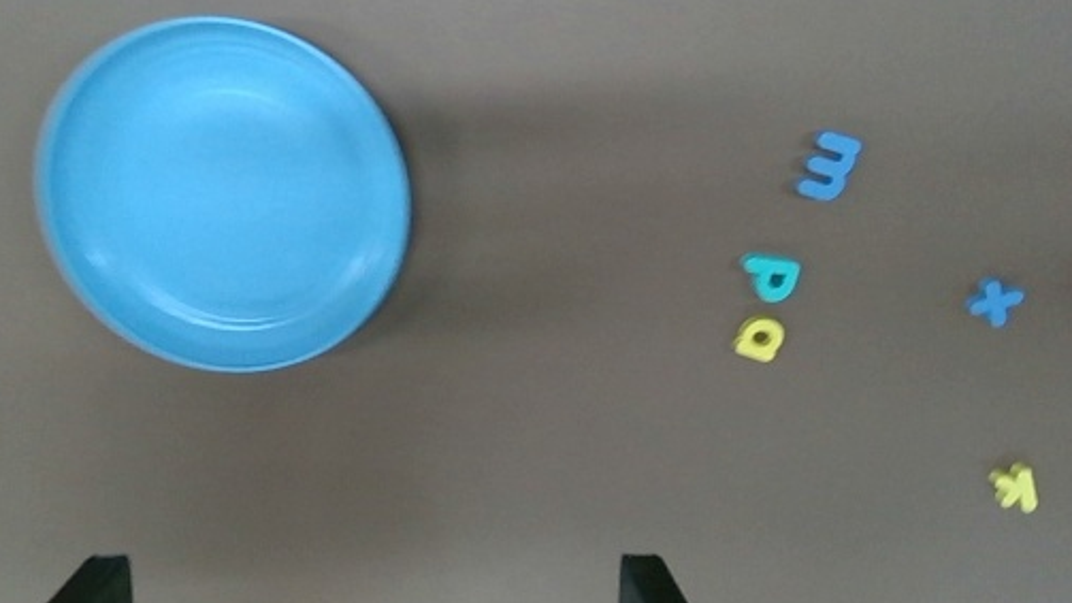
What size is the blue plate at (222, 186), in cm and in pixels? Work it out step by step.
True size ≈ 19.8 cm
Edge pixels: (37, 193), (408, 193)
Size in pixels = 408 - 37 = 371 px
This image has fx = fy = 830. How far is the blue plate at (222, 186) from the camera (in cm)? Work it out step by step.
Depth = focal length * true size / size in pixels = 830 * 19.8 / 371 = 44.3 cm
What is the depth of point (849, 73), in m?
0.439
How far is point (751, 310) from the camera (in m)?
0.485
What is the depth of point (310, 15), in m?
0.432
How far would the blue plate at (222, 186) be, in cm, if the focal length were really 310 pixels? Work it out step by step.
Depth = focal length * true size / size in pixels = 310 * 19.8 / 371 = 16.5 cm
